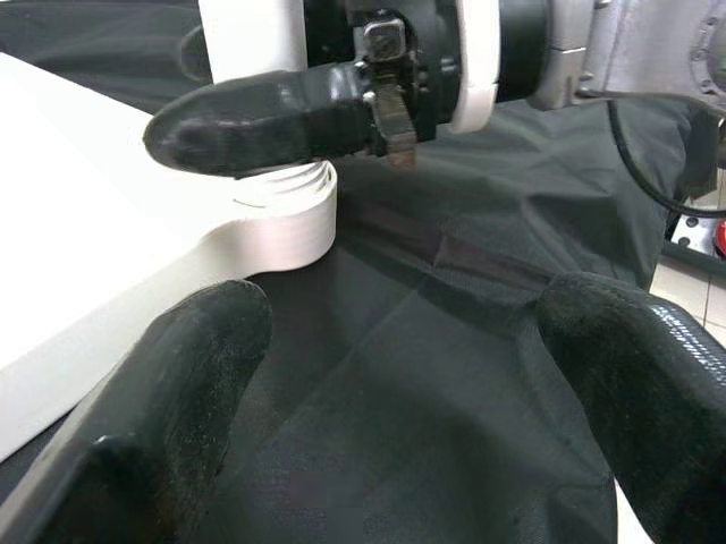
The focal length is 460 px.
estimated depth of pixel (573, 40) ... 5.5 inches.
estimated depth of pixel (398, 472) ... 5.6 inches.
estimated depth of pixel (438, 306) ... 7.6 inches.
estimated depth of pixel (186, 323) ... 2.8 inches.
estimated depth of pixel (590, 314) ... 3.2 inches.
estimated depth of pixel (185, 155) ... 4.8 inches.
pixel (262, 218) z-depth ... 6.6 inches.
